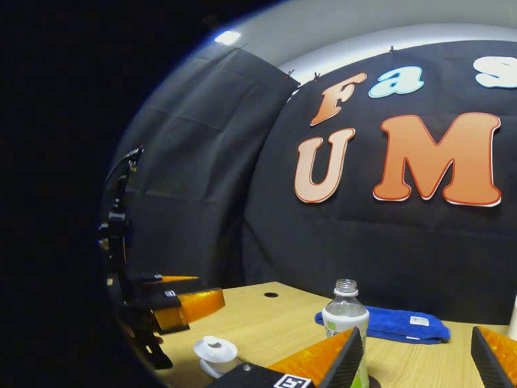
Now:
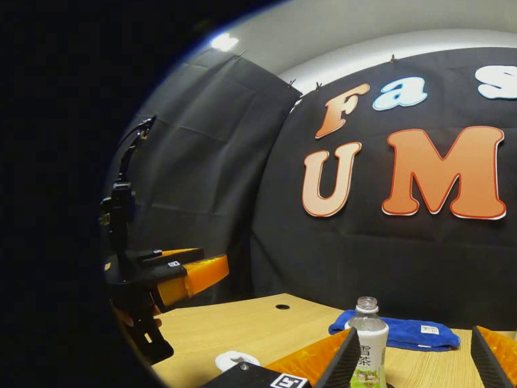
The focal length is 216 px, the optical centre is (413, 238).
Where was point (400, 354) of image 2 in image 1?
[386, 345]
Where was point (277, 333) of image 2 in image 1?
[263, 320]
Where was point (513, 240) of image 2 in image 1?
[508, 229]
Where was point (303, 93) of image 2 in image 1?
[301, 83]
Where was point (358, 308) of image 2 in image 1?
[336, 292]
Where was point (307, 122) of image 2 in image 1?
[303, 110]
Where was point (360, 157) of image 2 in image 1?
[353, 143]
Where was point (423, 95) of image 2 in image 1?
[419, 83]
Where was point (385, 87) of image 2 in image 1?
[382, 76]
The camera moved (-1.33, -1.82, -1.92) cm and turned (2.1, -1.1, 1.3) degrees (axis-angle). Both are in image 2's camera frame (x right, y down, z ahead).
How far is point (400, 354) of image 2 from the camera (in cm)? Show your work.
Same point in image 1: (386, 345)
Lens distortion: too large to triangulate
Depth by eye: about 43.8 cm
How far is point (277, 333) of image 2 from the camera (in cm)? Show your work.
Same point in image 1: (263, 320)
Lens distortion: too large to triangulate
Depth by eye: about 43.3 cm
